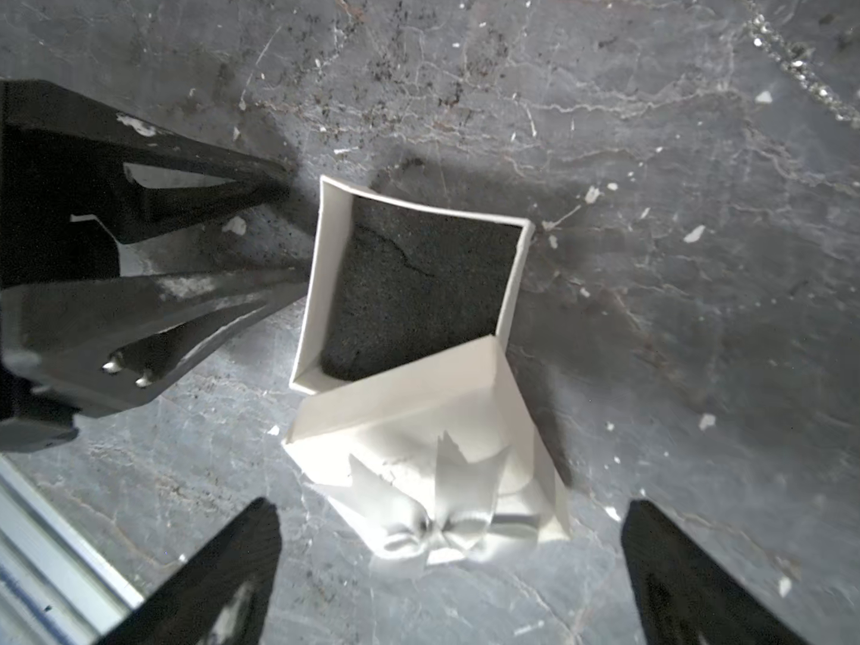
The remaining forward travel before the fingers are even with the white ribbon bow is two centimetres.
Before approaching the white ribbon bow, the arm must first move one centimetre right and three centimetres down.
